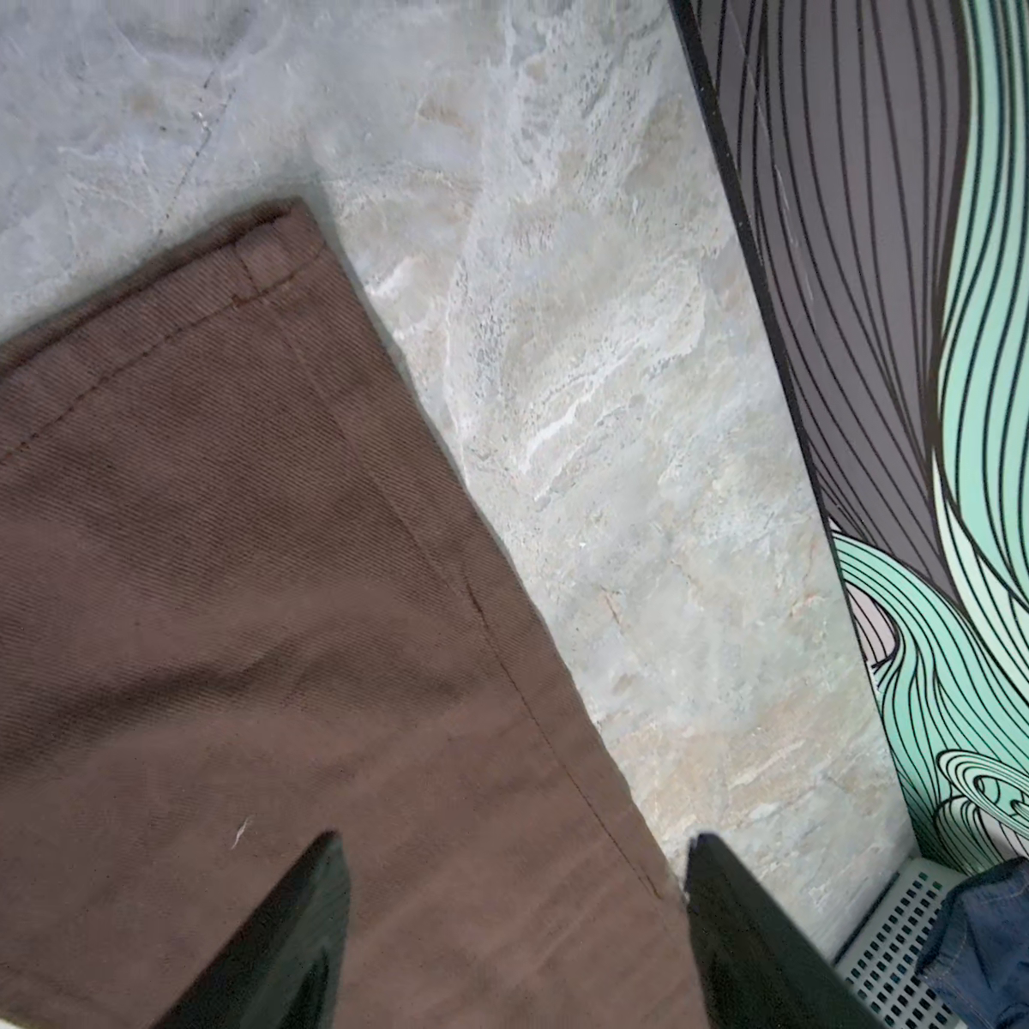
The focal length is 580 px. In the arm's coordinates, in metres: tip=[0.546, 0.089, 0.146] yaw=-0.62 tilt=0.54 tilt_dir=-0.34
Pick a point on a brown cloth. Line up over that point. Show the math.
Brown cloth: at (130, 627)
Where the gripper would land: (320, 572)
Gap right in the picture ≈ -0.058 m
Gap up in the picture ≈ -0.005 m
Picture right, in the arm's axes = (cos(yaw), sin(yaw)) = (cos(-0.62), sin(-0.62)) = (0.814, -0.581)
Picture up, in the arm's axes = (-sin(yaw), cos(yaw)) = (0.581, 0.814)
Move = gap right × picture right + gap up × picture up = -0.058 × (0.814, -0.581) + (-0.005) × (0.581, 0.814) = (-0.050, 0.030) m
Goal = tip + move = (0.546, 0.089) + (-0.050, 0.030) = (0.496, 0.119) m
Distance to move = √((-0.050)² + 0.030²) = 0.058 m
Already lined up (within 0.02 m)? 0.058 ≥ 0.02, so no
